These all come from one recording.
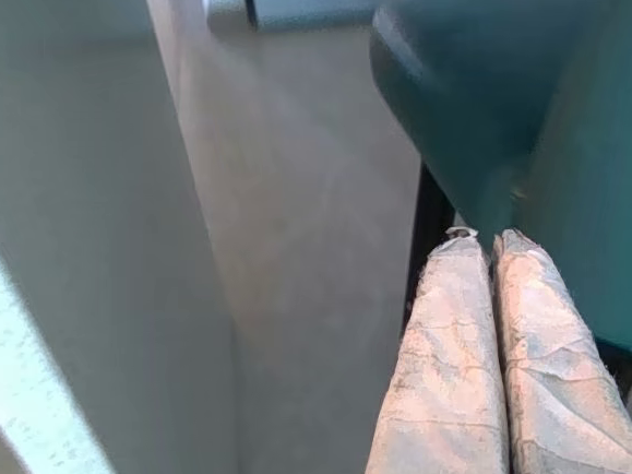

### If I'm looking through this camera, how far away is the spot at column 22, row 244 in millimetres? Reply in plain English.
About 323 millimetres from the camera.

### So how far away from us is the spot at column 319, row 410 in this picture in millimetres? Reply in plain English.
The spot at column 319, row 410 sits about 1015 millimetres away.

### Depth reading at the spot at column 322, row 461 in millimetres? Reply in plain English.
Roughly 949 millimetres from the viewpoint.

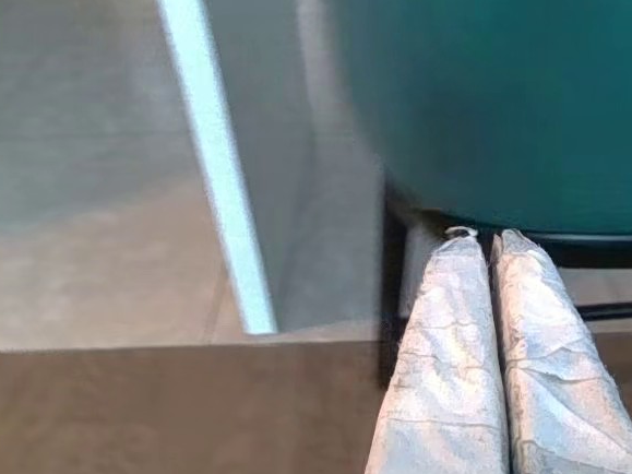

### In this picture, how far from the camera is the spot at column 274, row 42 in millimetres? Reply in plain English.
1096 millimetres or so.

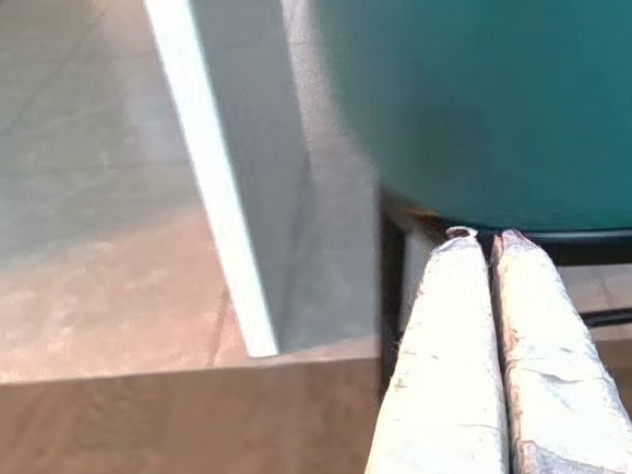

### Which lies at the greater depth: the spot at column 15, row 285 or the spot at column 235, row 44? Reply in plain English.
It's the spot at column 15, row 285.

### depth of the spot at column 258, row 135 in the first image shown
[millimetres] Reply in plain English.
1611 millimetres from the camera.

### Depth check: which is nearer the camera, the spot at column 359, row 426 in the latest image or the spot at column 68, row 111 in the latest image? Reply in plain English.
That's the spot at column 359, row 426 in the latest image.

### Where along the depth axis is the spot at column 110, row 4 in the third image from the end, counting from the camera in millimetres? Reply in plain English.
Maybe 596 millimetres.

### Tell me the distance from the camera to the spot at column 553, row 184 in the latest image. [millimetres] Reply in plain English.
That's 294 millimetres.

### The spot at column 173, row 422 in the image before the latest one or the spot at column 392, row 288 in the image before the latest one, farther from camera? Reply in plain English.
I'd go with the spot at column 173, row 422 in the image before the latest one.

